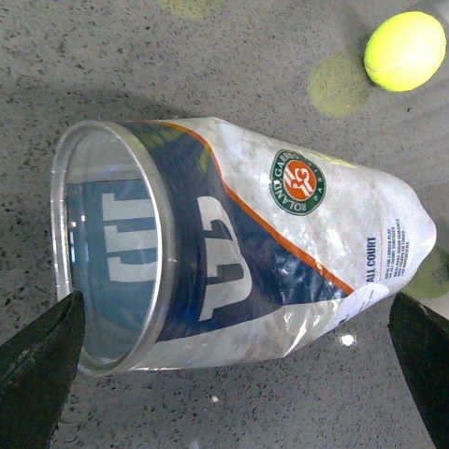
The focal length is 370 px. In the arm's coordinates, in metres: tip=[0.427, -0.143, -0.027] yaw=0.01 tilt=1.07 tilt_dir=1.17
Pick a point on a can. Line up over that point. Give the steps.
Can: pixel (205, 243)
Going straight down, the gripper lands at: (203, 315)
Offset right in the picture: about -0.004 m
Offset up in the picture: about 0.020 m
Picture right, in the arm's axes = (cos(yaw), sin(yaw)) = (cos(0.01), sin(0.01)) = (1.000, 0.010)
Picture up, in the arm's axes = (-sin(yaw), cos(yaw)) = (-0.010, 1.000)
Move = offset right * picture right + offset up * picture up = -0.004 * (1.000, 0.010) + 0.020 * (-0.010, 1.000) = (-0.004, 0.020) m
New position = tip + move = (0.427, -0.143) + (-0.004, 0.020) = (0.423, -0.123) m
Distance to move = sqrt((-0.004)^2 + 0.020^2) = 0.02040 m
Lined up already (within 0.02 m)? 0.02040 >= 0.02, so no
